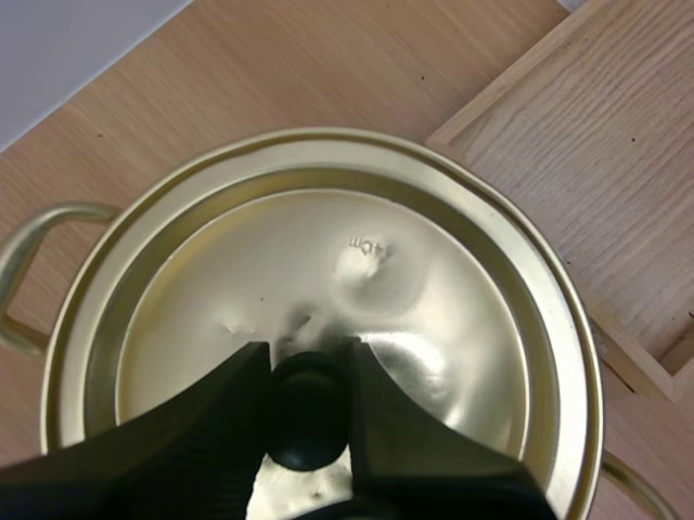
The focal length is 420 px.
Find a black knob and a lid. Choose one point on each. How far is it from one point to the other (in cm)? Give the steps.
Black knob: pixel (309, 410), depth ≈ 11.5 cm
Lid: pixel (434, 314), depth ≈ 14.0 cm
Gap across the image ≈ 4.5 cm
Depth gap = 14.0 - 11.5 = 2.5 cm
Total distance = √(gap across the image² + depth gap²) = √(4.5² + 2.5²) = 5.1 cm
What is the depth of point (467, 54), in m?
0.227
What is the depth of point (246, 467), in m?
0.104
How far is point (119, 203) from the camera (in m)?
0.214
